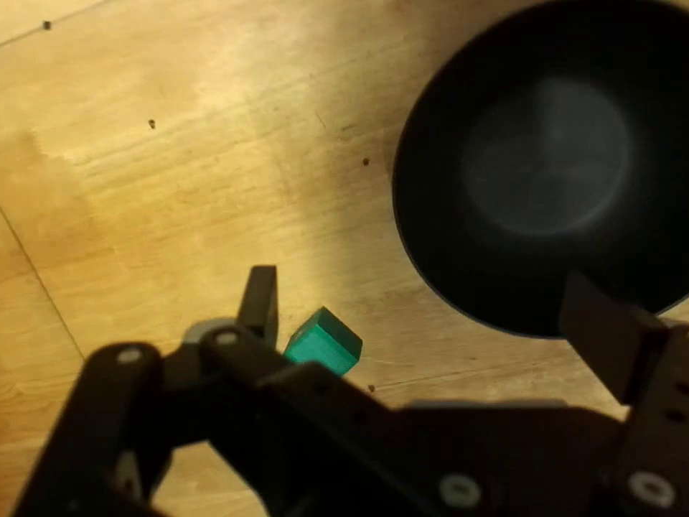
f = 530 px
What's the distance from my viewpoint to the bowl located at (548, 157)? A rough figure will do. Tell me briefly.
Depth: 14 inches.
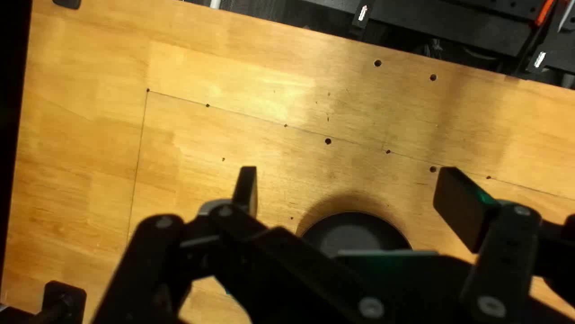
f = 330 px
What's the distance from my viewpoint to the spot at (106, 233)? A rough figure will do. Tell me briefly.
Depth: 25 inches.
